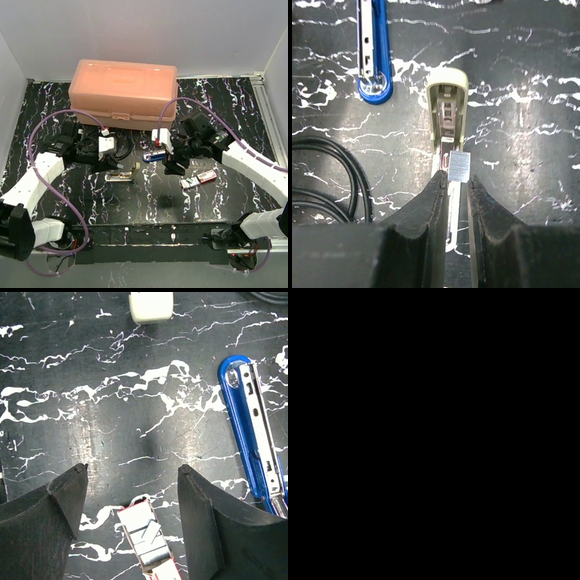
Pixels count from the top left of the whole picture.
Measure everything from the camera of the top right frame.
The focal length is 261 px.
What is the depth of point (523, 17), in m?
0.311
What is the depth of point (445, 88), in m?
0.173
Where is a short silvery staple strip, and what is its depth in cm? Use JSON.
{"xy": [459, 166], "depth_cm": 15.0}
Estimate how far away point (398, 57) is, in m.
0.297
